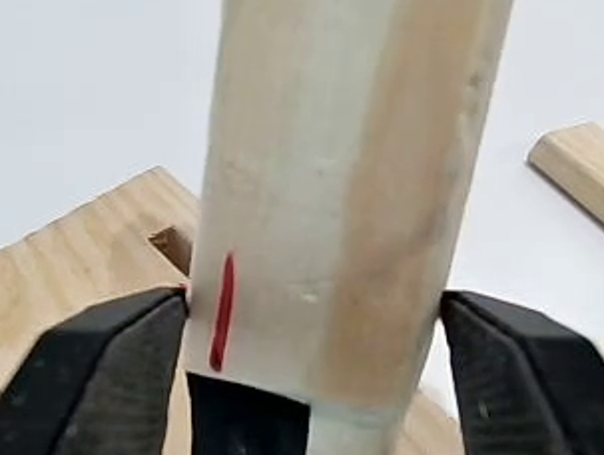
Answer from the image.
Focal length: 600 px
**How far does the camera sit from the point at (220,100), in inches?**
It's 3.9 in away.

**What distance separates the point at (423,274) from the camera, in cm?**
9.7 cm.

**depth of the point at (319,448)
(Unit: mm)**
I'd say 104 mm.

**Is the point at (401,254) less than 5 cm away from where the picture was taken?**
nope

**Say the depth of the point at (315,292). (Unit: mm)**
That's 99 mm.

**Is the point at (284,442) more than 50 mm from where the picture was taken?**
yep

